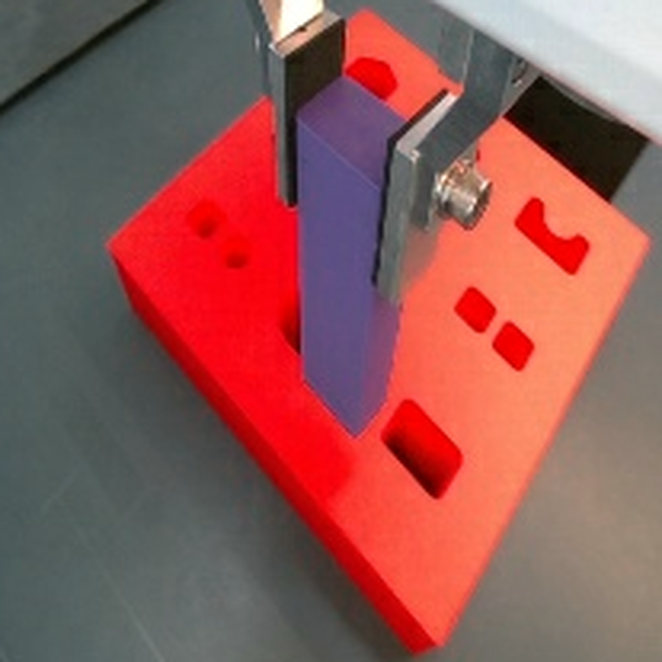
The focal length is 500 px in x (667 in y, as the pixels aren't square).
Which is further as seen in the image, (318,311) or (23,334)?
(23,334)

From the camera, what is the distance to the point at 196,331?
10.19 inches

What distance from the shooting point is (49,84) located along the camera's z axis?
382mm

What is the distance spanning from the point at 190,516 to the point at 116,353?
0.09 m

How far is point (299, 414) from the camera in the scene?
24.7 centimetres

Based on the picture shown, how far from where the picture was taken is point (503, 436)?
0.823 feet

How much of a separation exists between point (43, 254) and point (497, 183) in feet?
0.97

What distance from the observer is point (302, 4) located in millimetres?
131

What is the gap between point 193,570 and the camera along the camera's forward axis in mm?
261

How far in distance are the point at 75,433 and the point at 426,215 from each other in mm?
244

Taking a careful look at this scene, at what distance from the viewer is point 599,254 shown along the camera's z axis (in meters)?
0.30

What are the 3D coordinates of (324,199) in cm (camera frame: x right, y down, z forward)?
(-0.2, -2.8, 14.3)

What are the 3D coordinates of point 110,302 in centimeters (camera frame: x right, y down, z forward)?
(-14.1, -1.4, 31.5)

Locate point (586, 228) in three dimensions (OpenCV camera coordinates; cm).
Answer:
(15.5, -4.7, 30.6)

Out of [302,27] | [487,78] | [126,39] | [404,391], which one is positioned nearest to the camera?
[487,78]

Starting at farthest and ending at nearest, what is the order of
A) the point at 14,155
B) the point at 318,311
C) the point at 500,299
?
the point at 14,155, the point at 500,299, the point at 318,311

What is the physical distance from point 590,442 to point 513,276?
9.3 cm

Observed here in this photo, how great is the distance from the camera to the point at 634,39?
61 millimetres

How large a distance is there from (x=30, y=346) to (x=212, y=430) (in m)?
0.12

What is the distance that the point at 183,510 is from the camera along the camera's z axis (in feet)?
0.89

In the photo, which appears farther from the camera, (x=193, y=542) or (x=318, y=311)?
(x=193, y=542)

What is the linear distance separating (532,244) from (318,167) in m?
0.20

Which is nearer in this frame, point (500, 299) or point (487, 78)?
point (487, 78)
